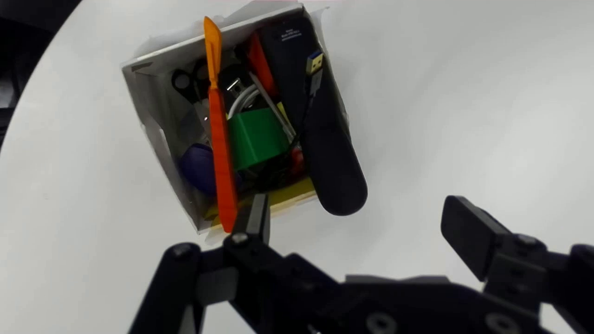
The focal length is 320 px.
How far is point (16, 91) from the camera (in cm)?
72.0
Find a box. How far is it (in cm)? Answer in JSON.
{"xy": [161, 105], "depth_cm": 35.6}
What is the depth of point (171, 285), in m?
0.090
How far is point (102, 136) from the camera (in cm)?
39.3
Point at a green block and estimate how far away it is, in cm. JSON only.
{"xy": [258, 139], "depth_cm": 30.7}
